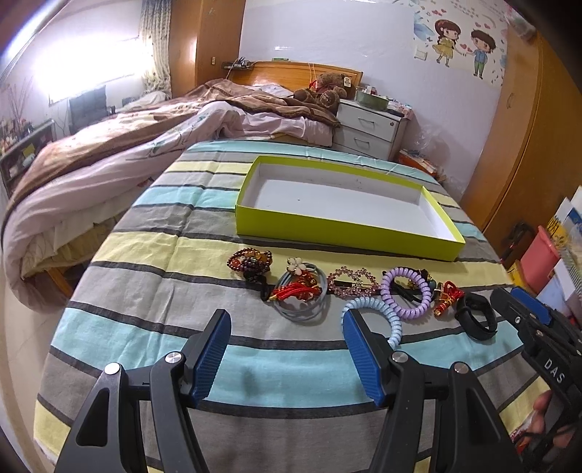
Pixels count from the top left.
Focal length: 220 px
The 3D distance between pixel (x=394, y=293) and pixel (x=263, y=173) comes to 24.7 cm.
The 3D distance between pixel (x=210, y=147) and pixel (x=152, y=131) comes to 51.9 cm.
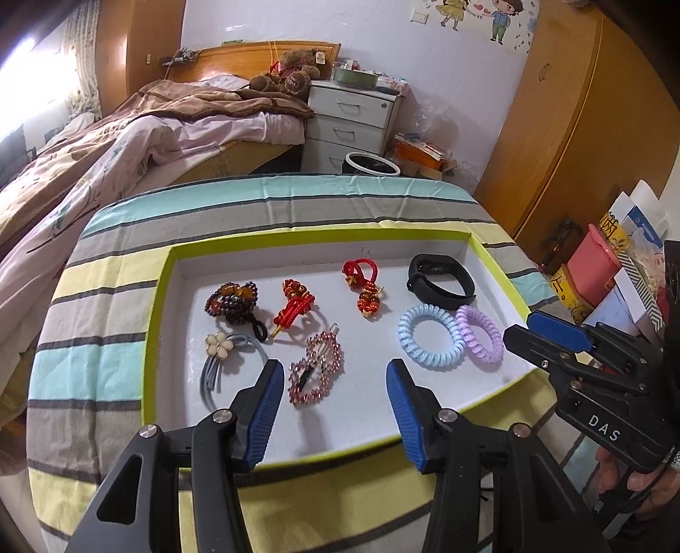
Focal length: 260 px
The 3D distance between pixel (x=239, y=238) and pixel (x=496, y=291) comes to 22.9 cm.
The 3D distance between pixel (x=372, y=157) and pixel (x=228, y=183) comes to 97.6 cm.
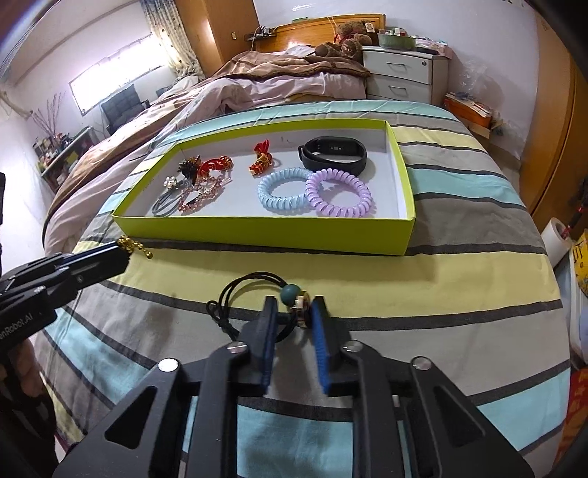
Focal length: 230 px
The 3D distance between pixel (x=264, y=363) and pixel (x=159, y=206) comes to 22.9 cm.
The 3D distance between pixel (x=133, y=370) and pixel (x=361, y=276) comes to 17.3 cm.
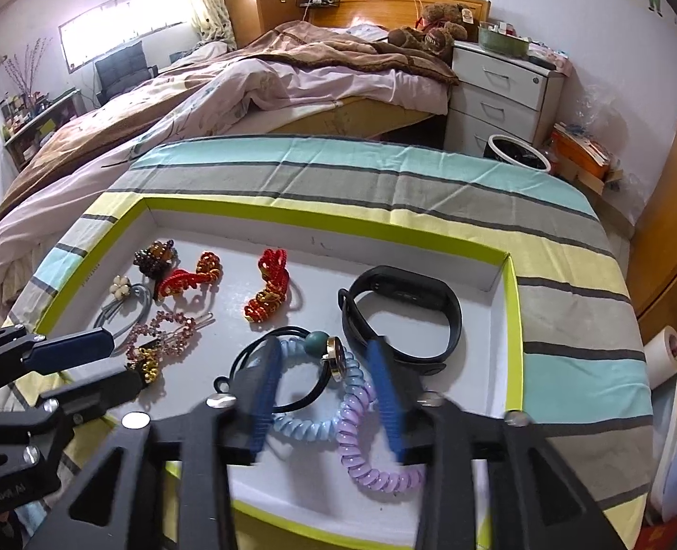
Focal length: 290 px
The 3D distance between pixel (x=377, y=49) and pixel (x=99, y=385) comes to 134.8 cm.
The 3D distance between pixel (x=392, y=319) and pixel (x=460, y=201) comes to 12.9 cm.
